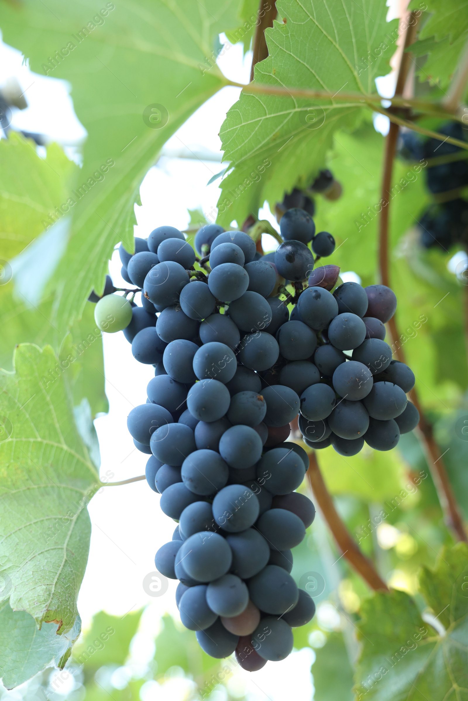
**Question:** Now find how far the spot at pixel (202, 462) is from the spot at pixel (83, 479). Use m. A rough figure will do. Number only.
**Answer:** 0.11

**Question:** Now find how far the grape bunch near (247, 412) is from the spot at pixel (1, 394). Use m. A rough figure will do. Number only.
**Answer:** 0.14

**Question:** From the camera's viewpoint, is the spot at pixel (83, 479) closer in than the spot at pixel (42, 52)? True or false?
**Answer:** False

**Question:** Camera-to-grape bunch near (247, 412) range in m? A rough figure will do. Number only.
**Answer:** 0.25

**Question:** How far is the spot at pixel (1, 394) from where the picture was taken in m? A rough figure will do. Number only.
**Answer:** 0.32

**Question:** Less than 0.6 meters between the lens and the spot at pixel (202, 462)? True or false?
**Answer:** True

